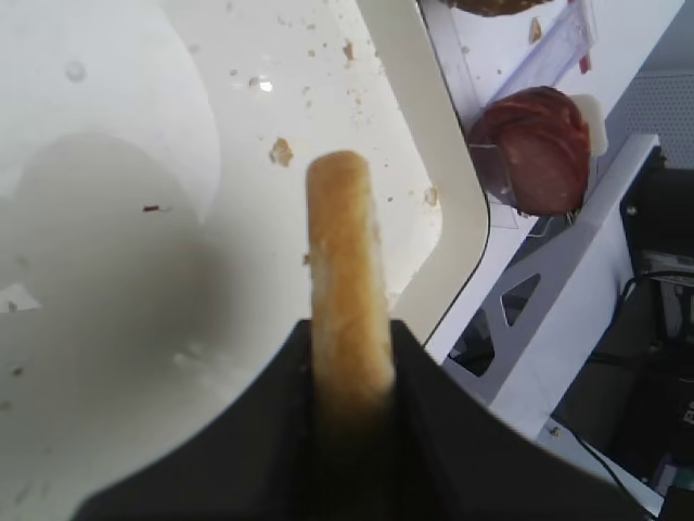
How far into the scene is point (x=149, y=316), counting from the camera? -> Point (x=149, y=316) sits about 18.2 centimetres away.
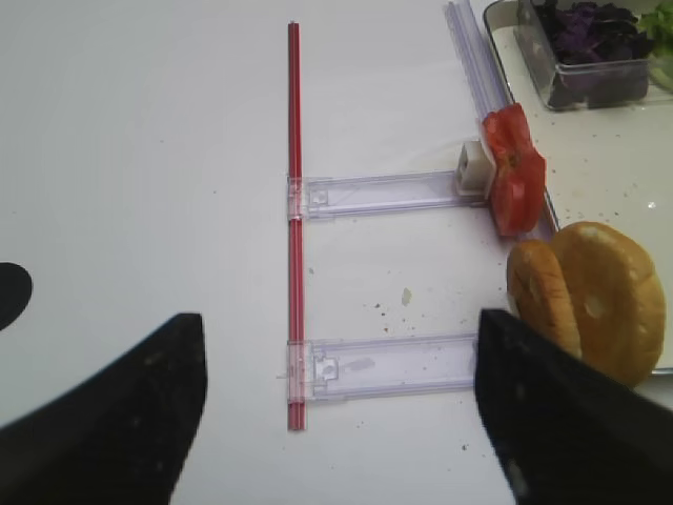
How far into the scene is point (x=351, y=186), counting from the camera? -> Point (x=351, y=186) sits about 41.3 centimetres away.
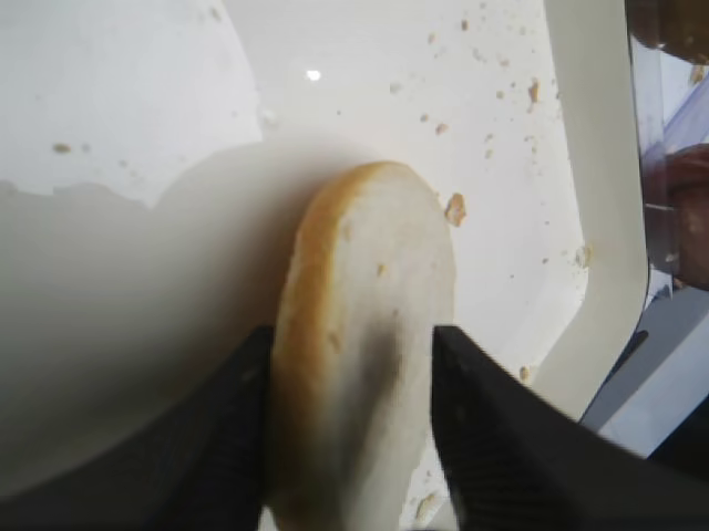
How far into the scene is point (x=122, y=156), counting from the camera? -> Point (x=122, y=156) sits about 10.6 centimetres away.
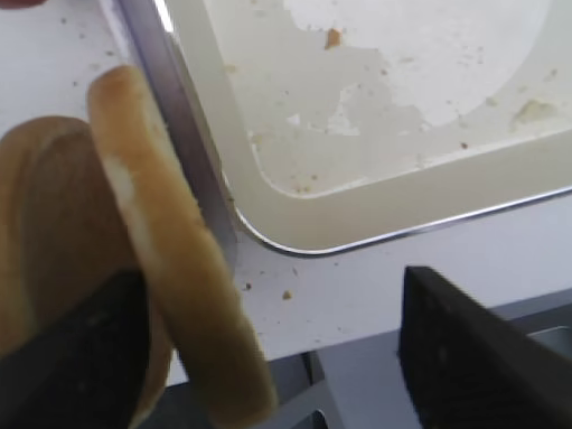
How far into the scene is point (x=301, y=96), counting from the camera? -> Point (x=301, y=96) sits about 18.4 centimetres away.
